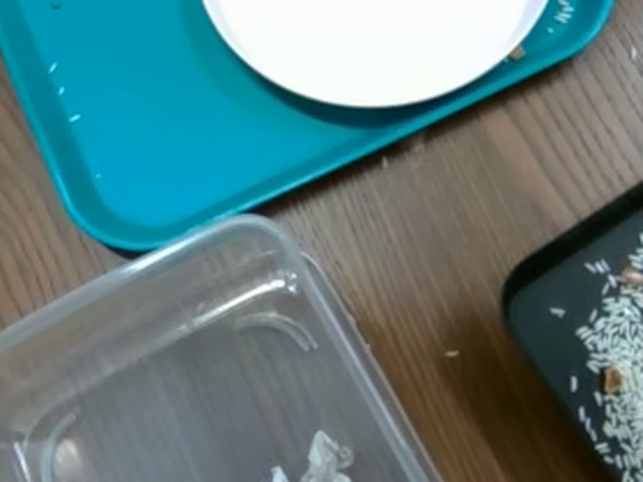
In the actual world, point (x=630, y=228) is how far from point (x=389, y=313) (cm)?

12.1

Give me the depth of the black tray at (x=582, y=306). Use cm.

35.5

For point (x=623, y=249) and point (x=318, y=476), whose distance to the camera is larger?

point (x=623, y=249)

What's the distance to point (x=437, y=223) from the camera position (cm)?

37.2

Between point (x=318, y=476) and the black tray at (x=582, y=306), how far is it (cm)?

14.7

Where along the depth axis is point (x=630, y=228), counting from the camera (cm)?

36.0

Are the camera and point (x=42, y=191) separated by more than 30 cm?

Yes

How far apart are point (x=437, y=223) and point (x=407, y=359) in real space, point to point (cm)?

6.8

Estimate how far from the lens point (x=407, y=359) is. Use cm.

36.1

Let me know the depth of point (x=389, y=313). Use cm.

36.5

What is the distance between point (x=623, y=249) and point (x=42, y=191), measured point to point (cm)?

29.5

